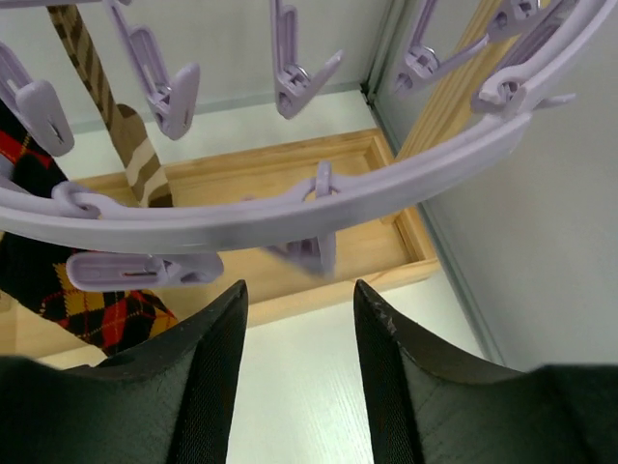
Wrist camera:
Pixel 0,329 sits 45.0 cm from the camera.
Relative to the camera, pixel 185,56 sits at a depth of 55.1 cm.
The depth of pixel 228,123 exceeds that of pixel 474,67 by 30.9 cm.
Pixel 18,321 lies at roughly 45.6 cm from the camera.
The Euclidean distance from pixel 0,329 to pixel 228,123 measures 42.0 cm.
